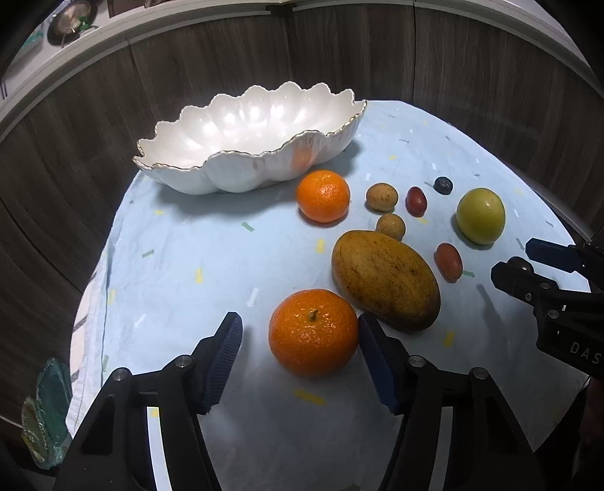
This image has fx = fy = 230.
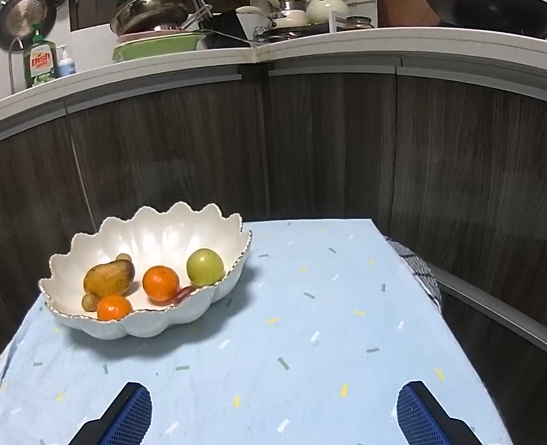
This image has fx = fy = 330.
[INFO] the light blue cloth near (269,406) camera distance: 25.3 cm
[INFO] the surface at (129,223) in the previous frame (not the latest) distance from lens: 22.2 cm
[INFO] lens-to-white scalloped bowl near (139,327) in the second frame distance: 29.3 cm
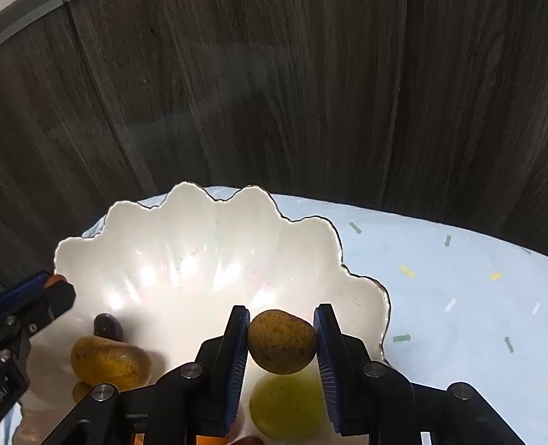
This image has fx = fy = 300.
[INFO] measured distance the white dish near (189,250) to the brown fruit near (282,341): 16.9 cm
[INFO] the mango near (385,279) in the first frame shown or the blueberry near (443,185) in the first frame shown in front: The mango
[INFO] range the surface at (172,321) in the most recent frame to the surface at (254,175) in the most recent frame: 29.7 cm
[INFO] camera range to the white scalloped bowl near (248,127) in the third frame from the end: 32.5 cm
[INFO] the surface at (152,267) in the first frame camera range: 17.8 cm
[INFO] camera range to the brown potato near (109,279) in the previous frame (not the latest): 38.8 cm
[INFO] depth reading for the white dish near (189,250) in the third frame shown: 24.8 cm
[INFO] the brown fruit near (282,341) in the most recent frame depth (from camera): 9.7 cm
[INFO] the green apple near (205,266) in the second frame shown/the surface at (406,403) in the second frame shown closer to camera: The surface at (406,403) in the second frame shown
